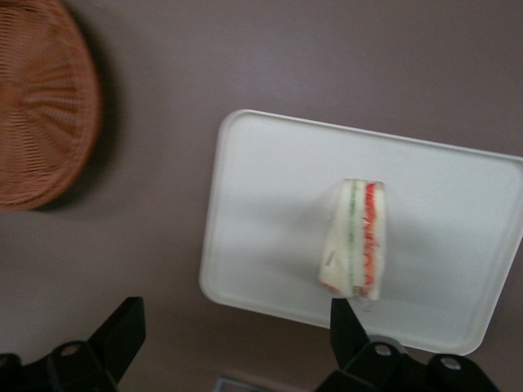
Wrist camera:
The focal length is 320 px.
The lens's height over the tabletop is 39.9 centimeters.
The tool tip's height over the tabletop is 25.4 centimeters.
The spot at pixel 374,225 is 3.9 centimeters above the tabletop.
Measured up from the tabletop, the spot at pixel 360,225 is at 3.5 centimeters.
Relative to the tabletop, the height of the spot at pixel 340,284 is 5.1 centimeters.
